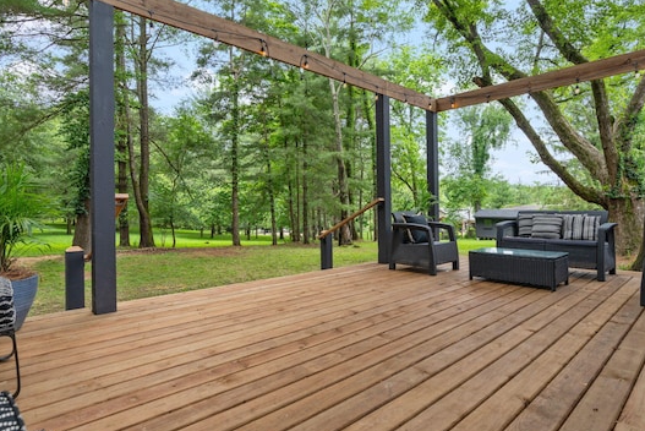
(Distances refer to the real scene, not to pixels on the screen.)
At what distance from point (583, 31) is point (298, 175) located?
929 centimetres

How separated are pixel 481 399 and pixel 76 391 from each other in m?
1.82

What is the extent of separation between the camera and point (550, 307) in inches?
120

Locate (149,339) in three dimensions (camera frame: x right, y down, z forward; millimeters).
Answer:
(-1109, 794, 2350)

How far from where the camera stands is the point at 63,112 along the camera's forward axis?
8.01 m

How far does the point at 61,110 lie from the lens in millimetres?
8027

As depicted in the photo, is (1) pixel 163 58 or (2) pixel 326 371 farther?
(1) pixel 163 58

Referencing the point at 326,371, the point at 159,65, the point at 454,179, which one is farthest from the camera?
the point at 454,179

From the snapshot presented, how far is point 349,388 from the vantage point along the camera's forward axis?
170 cm

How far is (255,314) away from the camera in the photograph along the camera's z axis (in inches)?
114

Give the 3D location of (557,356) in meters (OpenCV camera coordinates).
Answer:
(1.32, 0.79, 2.04)

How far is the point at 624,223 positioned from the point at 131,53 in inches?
475

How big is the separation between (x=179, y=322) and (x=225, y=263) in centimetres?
520

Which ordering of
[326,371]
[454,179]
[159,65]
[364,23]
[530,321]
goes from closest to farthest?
1. [326,371]
2. [530,321]
3. [159,65]
4. [364,23]
5. [454,179]

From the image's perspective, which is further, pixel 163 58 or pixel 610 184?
pixel 163 58

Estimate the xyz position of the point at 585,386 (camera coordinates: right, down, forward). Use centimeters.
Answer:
(123, 80, 171)

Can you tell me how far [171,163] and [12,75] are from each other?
472cm

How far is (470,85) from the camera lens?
8.54 metres

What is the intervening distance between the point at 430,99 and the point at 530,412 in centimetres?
529

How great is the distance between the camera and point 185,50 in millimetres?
10855

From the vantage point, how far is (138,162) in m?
12.0

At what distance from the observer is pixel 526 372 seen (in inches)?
72.8
